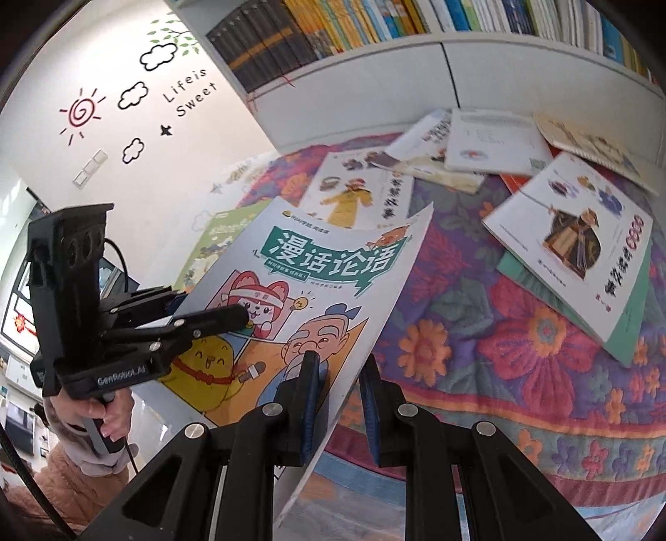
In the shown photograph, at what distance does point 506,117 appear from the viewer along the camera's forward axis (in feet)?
0.966

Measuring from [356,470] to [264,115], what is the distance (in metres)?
0.738

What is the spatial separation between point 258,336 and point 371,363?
3.59 inches

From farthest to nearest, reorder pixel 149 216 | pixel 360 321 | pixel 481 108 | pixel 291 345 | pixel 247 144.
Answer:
pixel 247 144 → pixel 149 216 → pixel 481 108 → pixel 291 345 → pixel 360 321

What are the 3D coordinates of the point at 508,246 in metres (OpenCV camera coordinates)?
(0.160, -0.045, 0.197)

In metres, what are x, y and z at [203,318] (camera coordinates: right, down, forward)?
(-0.086, 0.016, 0.151)

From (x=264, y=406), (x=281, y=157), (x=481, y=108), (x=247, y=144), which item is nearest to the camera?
(x=264, y=406)

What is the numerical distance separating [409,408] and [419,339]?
0.447ft

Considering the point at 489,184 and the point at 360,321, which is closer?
the point at 360,321

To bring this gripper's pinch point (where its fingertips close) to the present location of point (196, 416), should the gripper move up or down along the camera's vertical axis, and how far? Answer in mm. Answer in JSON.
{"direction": "down", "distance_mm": 46}

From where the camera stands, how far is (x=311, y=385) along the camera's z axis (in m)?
0.094

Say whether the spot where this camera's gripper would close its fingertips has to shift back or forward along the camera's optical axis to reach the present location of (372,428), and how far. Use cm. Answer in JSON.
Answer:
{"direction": "back", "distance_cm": 5.2}

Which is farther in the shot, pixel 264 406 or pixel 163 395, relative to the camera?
pixel 163 395

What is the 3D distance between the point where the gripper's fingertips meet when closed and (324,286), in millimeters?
57

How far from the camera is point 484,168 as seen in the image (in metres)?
0.257

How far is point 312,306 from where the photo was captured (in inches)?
6.34

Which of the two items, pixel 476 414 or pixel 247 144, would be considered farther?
pixel 247 144

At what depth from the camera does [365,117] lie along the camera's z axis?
1.508 feet

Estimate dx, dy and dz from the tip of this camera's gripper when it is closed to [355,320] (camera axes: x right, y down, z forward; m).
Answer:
(0.009, -0.023, 0.003)

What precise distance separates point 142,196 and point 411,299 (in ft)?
5.480

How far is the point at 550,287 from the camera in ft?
0.547

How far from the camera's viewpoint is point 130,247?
3.839 ft

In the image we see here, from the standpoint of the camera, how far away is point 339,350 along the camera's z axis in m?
0.125

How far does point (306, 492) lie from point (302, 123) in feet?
2.283

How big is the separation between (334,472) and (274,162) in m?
0.609

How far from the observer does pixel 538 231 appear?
18.9cm

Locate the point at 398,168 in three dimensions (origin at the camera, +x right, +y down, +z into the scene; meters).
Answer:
(0.088, -0.179, 0.325)
